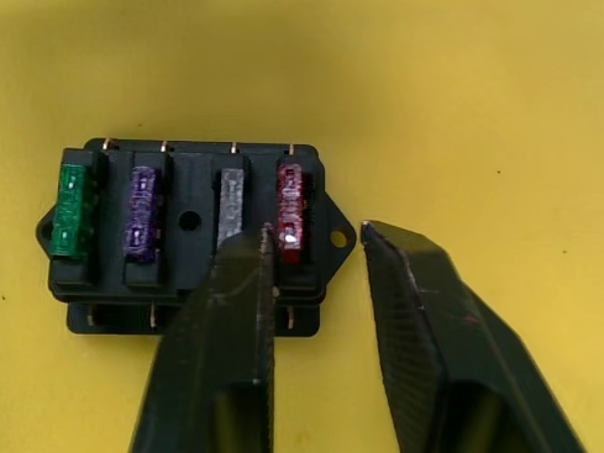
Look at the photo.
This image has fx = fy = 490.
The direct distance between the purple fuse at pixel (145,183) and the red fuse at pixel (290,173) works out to 3.3 centimetres.
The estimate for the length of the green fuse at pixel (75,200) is 2.1 centimetres.
